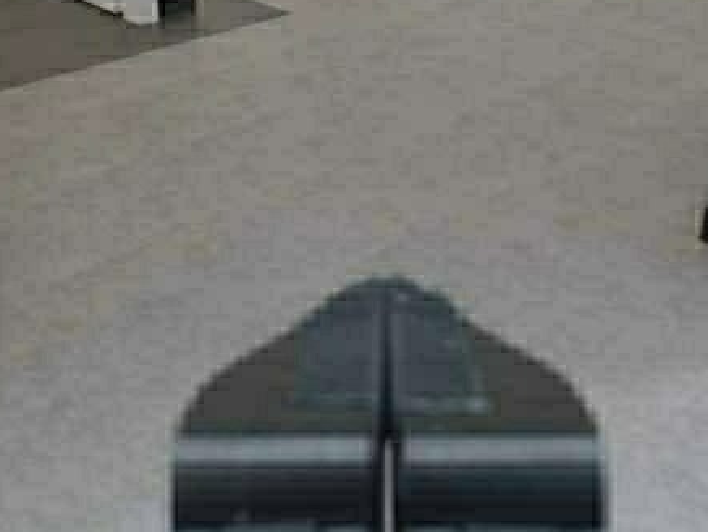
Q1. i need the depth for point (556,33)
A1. The depth is 396.2 cm.

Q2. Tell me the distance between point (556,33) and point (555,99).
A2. 69.6 cm or so.

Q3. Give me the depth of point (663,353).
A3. 214.1 cm or so.

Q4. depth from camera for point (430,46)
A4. Around 380.0 cm.

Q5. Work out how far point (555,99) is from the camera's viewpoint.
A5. The camera is 336.7 cm from point (555,99).

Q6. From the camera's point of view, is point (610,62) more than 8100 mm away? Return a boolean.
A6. false

